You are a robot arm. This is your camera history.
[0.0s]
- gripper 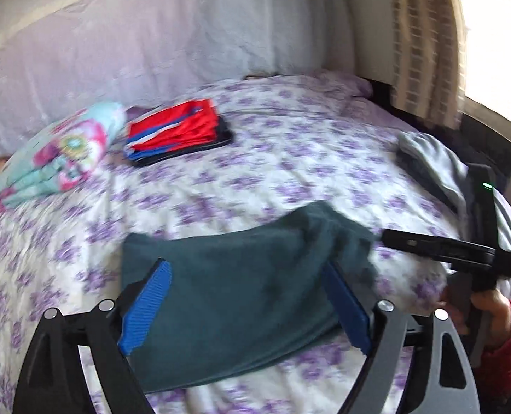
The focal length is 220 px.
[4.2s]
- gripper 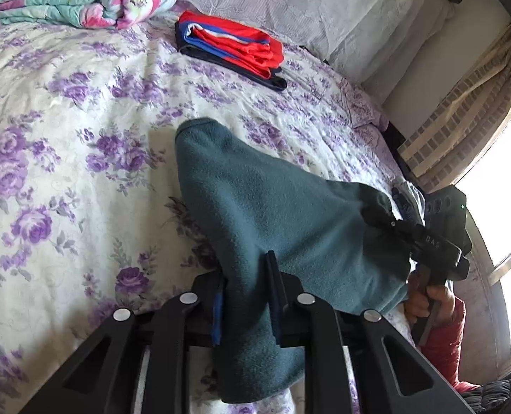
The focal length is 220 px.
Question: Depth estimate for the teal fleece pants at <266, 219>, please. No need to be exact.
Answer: approx. 14 cm

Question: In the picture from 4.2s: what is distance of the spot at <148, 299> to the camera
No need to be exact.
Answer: approx. 9 cm

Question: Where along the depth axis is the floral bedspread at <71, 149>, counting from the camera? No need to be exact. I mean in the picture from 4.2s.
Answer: approx. 9 cm

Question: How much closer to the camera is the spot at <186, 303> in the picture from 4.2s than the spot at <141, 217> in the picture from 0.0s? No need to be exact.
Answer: 23 cm

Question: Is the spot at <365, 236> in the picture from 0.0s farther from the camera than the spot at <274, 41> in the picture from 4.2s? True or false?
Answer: false

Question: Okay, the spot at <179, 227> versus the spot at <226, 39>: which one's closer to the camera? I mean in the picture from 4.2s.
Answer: the spot at <179, 227>

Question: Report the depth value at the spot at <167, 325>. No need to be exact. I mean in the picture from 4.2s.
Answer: approx. 6 cm

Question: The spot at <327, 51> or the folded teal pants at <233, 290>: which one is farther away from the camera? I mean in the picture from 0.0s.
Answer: the spot at <327, 51>

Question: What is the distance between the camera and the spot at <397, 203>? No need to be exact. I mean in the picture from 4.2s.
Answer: approx. 50 cm

